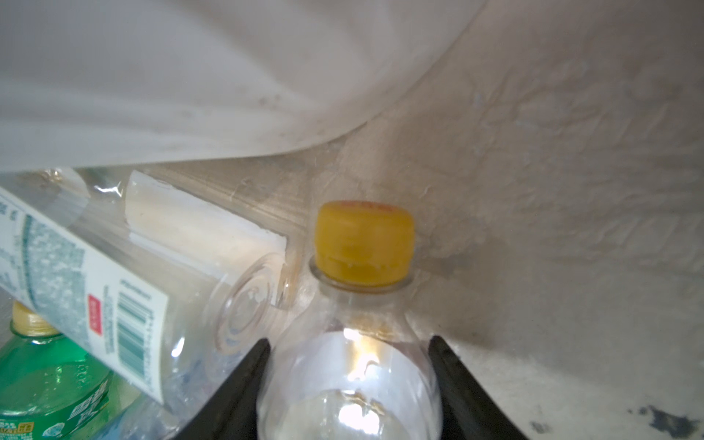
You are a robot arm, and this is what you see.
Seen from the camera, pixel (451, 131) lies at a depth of 9.1cm.
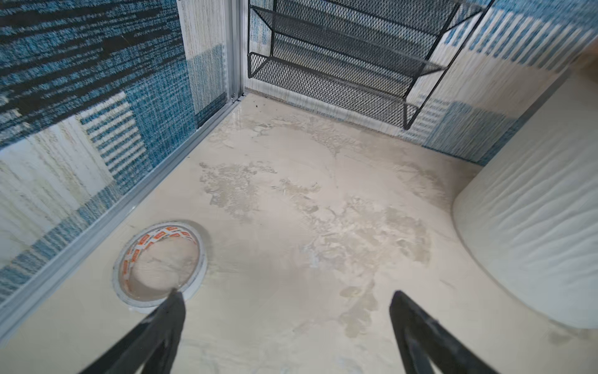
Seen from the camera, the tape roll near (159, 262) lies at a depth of 24.9cm.
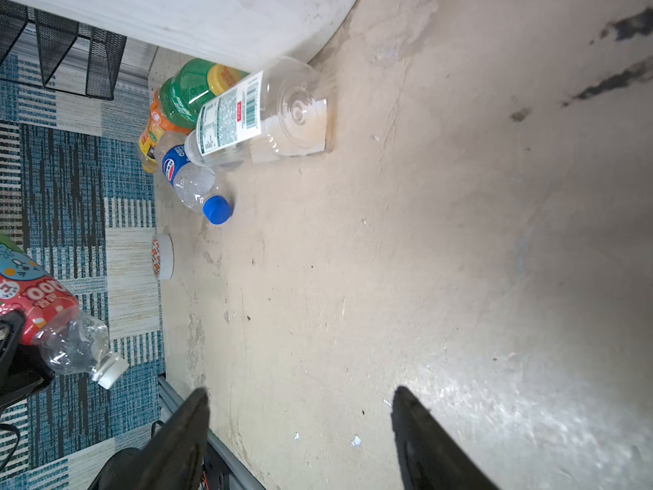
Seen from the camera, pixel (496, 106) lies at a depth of 14.0cm.
